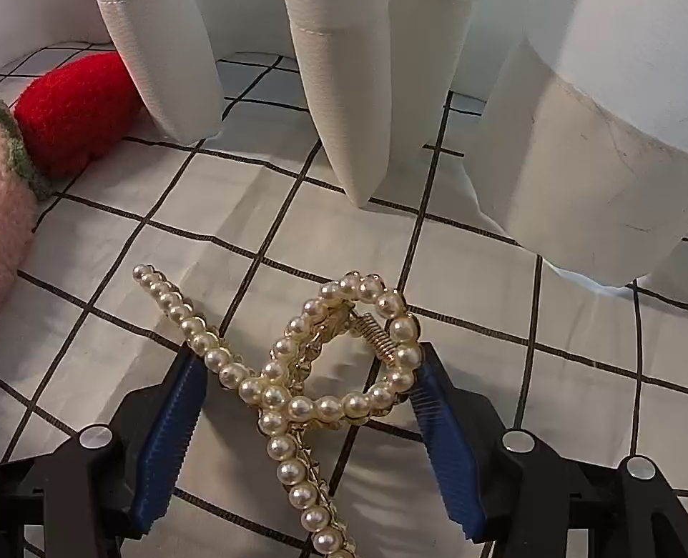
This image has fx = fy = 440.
Say the depth of the point at 69,411. I need it in cm. Round it. 11
Say the depth of the point at 320,310. I need it in cm. Round it. 10
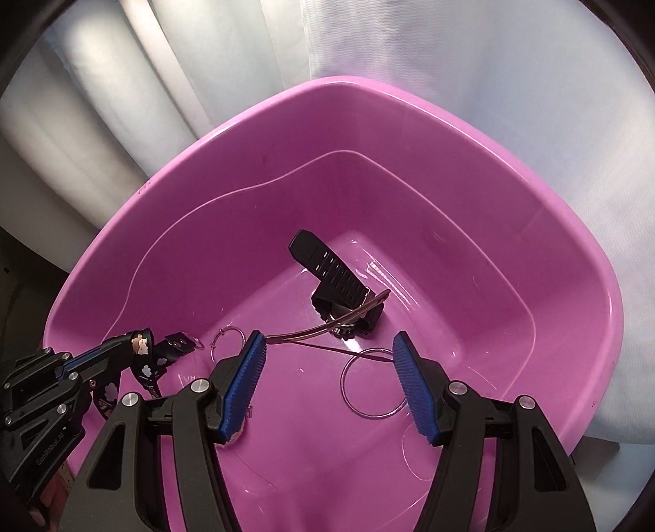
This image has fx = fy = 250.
Say the depth of the point at 525,366. I need it in cm. Round it. 11
Say the depth of the point at 378,348. I need it in cm. Round it. 25
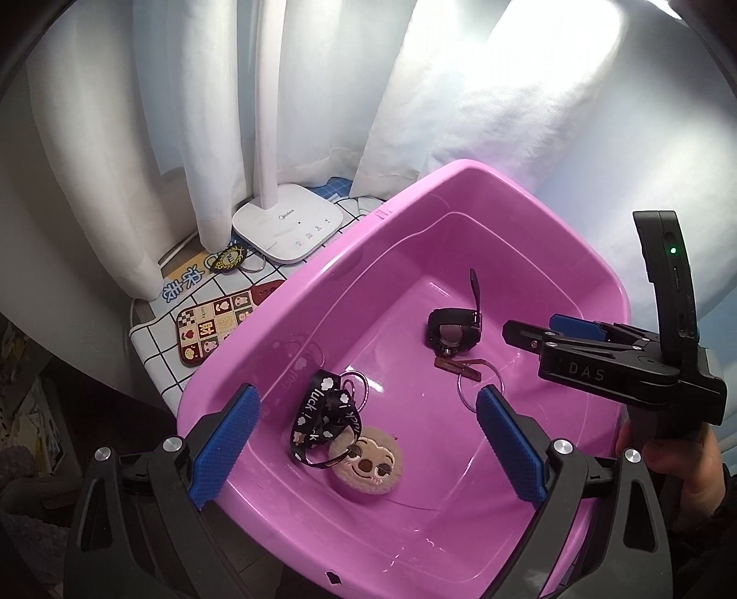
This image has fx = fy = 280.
Say the depth of the point at 297,147. I need it in cm. Round it. 36
Say the depth of the point at 207,136. I need it in cm. Round it. 22
